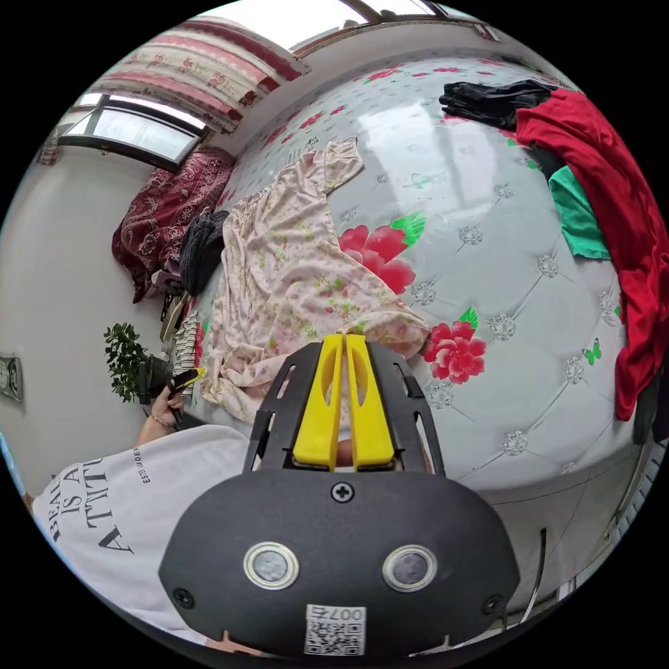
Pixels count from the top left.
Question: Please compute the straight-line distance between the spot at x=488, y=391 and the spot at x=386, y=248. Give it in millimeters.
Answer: 235 mm.

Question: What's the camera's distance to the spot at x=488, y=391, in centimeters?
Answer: 17.2 cm.

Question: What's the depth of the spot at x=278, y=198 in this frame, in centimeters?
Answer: 49.1 cm.

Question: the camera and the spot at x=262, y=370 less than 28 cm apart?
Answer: Nope.

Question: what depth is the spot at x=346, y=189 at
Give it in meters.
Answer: 0.336 m.

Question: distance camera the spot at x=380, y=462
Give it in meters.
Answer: 0.058 m.

